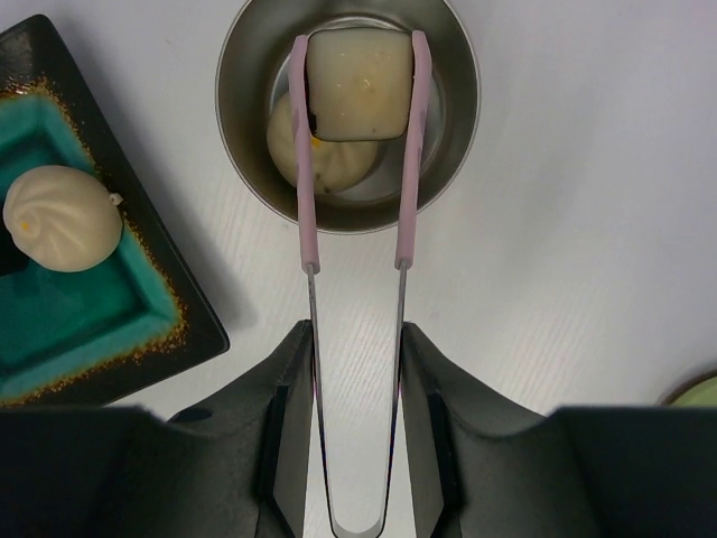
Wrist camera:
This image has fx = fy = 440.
From the lens, the spot at pixel (319, 187) is about 8.9 in away.
distance from the spot at pixel (319, 187) to the spot at pixel (430, 389) is roughly 6.2 in
As the crow flies, the spot at pixel (118, 183) to the spot at pixel (353, 123) is 6.0 in.
The distance from the camera to the spot at pixel (430, 389) is 3.5 in.
When the spot at pixel (353, 123) and the spot at pixel (108, 43) are compared by camera distance, the farther is the spot at pixel (108, 43).
Looking through the camera, the spot at pixel (118, 183) is about 9.7 in away.
By my estimate, the spot at pixel (643, 471) is 1.2 in from the camera.
